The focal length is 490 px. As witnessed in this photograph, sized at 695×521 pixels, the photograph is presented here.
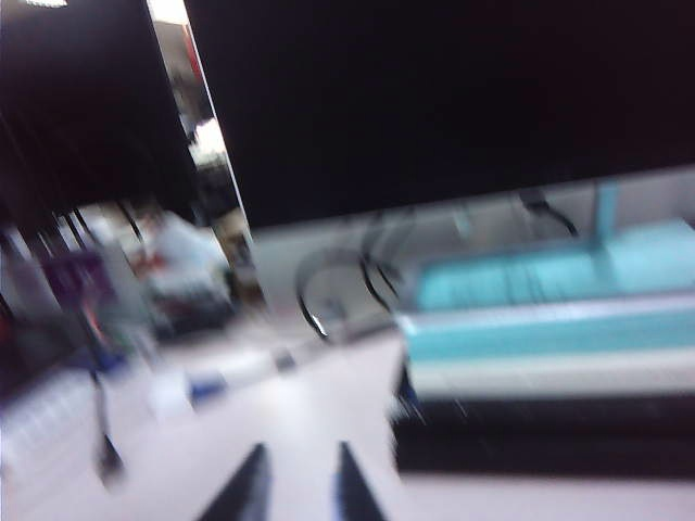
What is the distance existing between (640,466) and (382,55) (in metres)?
0.345

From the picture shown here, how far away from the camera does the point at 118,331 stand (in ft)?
2.498

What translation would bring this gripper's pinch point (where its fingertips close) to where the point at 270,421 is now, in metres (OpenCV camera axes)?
(-0.074, 0.125, 0.398)

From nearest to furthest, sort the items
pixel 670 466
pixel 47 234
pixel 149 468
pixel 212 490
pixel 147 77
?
1. pixel 670 466
2. pixel 212 490
3. pixel 149 468
4. pixel 147 77
5. pixel 47 234

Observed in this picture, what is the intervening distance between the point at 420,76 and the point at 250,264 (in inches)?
17.62

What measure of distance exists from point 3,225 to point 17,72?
262 mm

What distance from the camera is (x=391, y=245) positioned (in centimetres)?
58.8

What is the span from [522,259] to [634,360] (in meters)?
0.154

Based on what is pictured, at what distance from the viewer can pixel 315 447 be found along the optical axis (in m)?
0.443

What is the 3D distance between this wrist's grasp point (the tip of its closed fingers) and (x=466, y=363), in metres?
0.303

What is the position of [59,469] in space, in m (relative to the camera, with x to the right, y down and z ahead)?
(-0.298, 0.213, 0.500)

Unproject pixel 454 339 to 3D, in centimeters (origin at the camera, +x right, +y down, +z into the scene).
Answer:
(7.7, 6.2, 37.9)

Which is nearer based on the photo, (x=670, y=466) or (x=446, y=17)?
(x=670, y=466)

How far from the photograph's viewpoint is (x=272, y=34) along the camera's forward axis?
392mm

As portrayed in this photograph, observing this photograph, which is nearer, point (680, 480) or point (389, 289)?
point (680, 480)

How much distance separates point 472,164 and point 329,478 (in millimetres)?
282

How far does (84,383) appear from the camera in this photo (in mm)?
623

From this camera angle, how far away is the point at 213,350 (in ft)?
2.239

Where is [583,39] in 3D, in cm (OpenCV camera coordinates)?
(16.4, -15.6, 35.3)

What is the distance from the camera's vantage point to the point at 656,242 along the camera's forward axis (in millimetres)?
443

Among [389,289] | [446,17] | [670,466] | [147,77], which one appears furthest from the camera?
[147,77]

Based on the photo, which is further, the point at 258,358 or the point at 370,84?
the point at 258,358

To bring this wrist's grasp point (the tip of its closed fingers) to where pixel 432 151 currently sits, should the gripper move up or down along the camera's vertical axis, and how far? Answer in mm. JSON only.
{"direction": "up", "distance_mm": 126}

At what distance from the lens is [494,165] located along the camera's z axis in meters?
0.404

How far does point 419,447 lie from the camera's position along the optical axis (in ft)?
1.237

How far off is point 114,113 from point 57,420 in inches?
18.64

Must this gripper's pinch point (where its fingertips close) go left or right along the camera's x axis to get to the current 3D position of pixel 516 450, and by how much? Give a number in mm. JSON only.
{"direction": "right", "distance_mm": 125}
